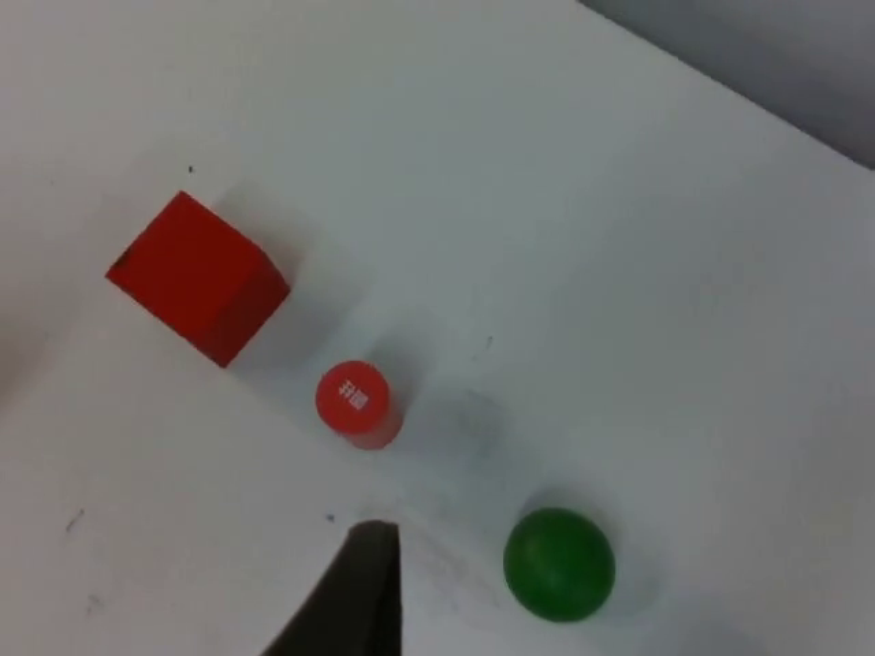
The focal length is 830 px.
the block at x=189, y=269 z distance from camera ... 342 millimeters
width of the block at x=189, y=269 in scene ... 64 millimeters
